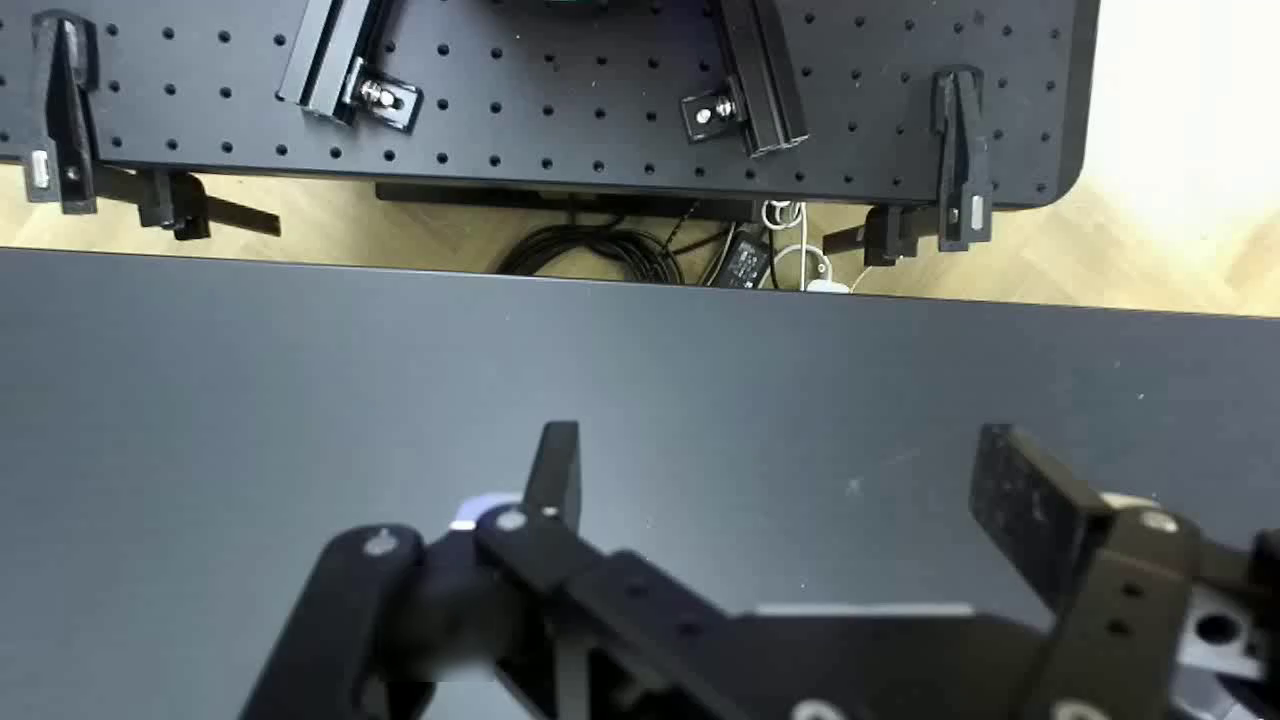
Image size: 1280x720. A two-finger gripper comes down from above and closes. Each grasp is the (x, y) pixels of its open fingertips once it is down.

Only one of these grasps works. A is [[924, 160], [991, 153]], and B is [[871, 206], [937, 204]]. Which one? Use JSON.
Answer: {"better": "A", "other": "finger_hits_object"}

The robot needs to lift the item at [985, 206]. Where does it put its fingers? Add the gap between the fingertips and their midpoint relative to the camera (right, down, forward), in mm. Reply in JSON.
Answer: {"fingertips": [[906, 166], [1010, 177]], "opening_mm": 65, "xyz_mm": [189, -115, 441]}

